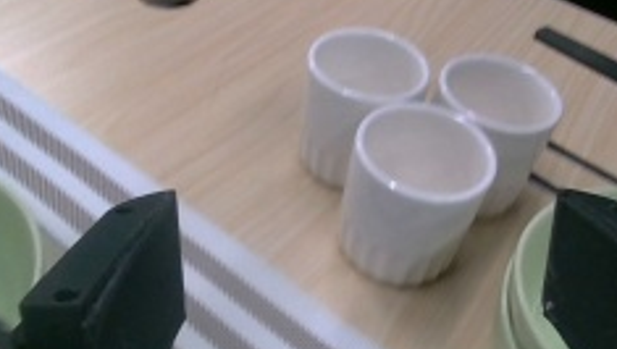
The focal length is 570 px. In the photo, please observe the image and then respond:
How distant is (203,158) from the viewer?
0.329m

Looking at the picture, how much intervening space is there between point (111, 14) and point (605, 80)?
1.232 ft

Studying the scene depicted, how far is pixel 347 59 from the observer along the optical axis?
31.6 cm

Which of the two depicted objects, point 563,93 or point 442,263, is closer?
point 442,263

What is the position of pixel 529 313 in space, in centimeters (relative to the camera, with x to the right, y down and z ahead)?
(7.1, 4.5, 18.3)

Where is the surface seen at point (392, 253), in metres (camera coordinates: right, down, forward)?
(0.039, 0.036, 0.261)

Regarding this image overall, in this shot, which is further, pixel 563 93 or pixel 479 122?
pixel 563 93

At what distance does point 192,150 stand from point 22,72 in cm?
13.0

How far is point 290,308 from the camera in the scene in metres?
0.266

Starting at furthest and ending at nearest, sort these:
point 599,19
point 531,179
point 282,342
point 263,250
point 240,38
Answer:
1. point 599,19
2. point 240,38
3. point 531,179
4. point 263,250
5. point 282,342

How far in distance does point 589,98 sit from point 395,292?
24.1 centimetres

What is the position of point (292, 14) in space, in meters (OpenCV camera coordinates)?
(-0.012, -0.124, 0.447)

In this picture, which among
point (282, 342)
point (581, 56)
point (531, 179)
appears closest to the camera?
point (282, 342)

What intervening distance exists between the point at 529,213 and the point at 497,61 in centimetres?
9.0

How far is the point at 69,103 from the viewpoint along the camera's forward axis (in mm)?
348

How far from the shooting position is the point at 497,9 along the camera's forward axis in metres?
0.492

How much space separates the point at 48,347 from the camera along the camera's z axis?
0.064m

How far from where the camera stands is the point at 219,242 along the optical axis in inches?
11.35

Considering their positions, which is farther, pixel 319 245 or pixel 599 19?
pixel 599 19

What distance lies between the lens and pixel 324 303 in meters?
0.270

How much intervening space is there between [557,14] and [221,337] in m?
0.416

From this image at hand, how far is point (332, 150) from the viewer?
0.990 ft

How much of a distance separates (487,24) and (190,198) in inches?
11.82
